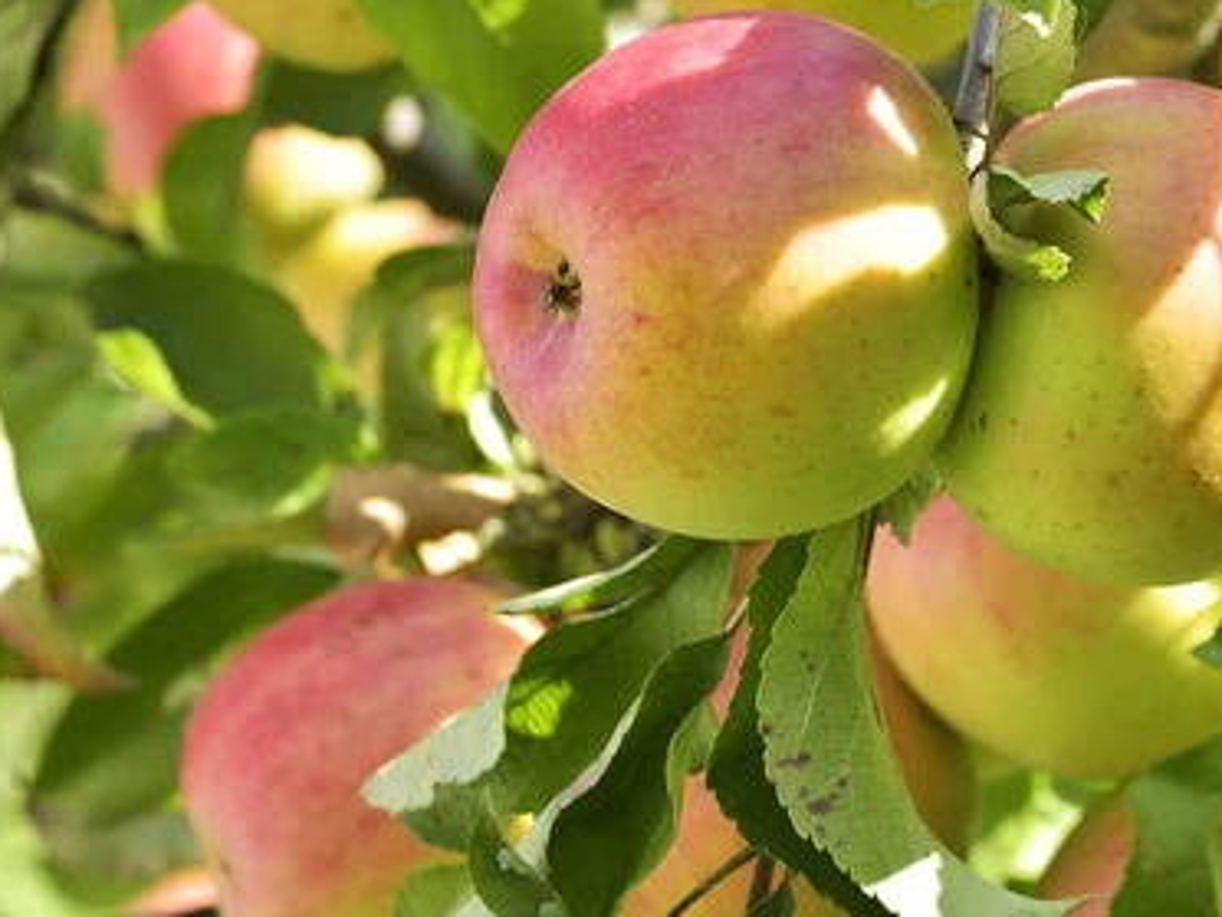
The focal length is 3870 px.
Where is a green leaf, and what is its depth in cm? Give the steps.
Location: (556, 701)
Endpoints: (408, 826), (727, 557)
Size in the image = √((727 − 408)² + (826 − 557)²) = 417 px
Actual size ≈ 6.6 cm
Distance from the camera = focal length × actual size / size in the image = 3870 × 6.6 / 417 = 61.3 cm
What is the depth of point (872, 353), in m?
0.548
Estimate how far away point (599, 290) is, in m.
0.553
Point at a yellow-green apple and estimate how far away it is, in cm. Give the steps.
Location: (730, 277)
Endpoints: (665, 527), (803, 14)
Size in the image = √((803 − 665)² + (527 − 14)²) = 531 px
Actual size ≈ 7.6 cm
Distance from the camera = focal length × actual size / size in the image = 3870 × 7.6 / 531 = 55.4 cm
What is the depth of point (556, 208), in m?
0.565
